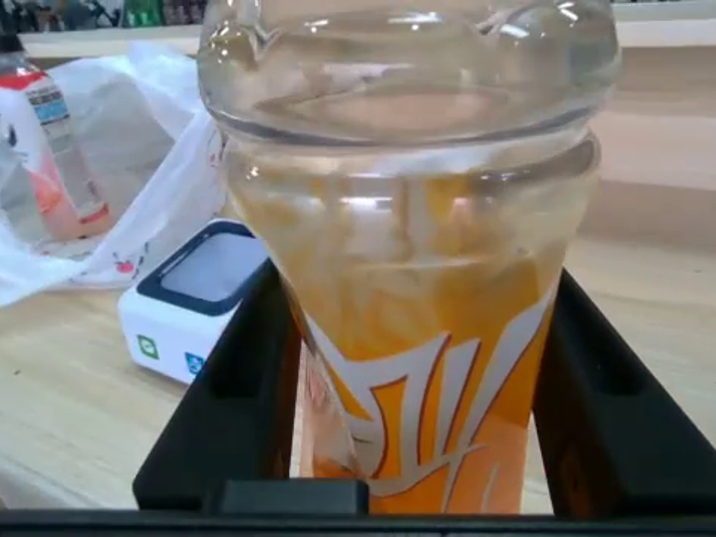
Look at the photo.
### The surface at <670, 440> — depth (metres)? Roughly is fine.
~0.07 metres

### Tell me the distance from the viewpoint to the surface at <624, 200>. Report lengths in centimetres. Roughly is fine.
~48 centimetres

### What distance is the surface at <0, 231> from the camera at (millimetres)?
~499 millimetres

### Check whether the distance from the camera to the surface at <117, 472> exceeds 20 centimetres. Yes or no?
Yes

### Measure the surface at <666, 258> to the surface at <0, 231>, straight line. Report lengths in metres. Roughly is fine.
~0.62 metres

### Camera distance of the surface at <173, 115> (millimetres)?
~558 millimetres

